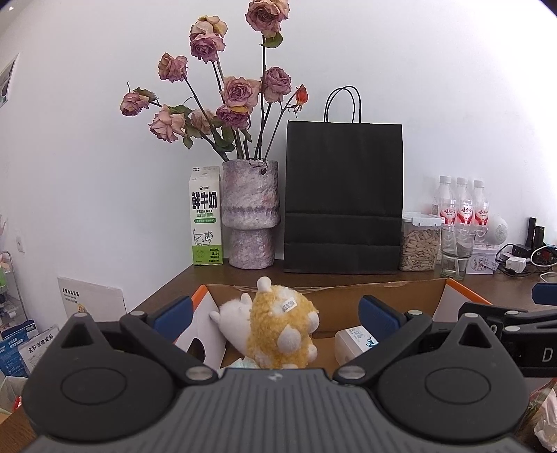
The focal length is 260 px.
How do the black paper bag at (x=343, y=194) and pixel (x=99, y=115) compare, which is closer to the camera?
the black paper bag at (x=343, y=194)
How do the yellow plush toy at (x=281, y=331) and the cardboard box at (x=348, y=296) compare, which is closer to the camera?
the yellow plush toy
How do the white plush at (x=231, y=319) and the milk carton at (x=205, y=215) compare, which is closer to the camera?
the white plush
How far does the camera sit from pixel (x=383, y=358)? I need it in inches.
roughly 2.6 in
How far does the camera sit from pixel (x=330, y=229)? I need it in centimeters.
roughly 54.3 cm
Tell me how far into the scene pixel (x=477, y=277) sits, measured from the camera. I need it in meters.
roughly 0.470 m
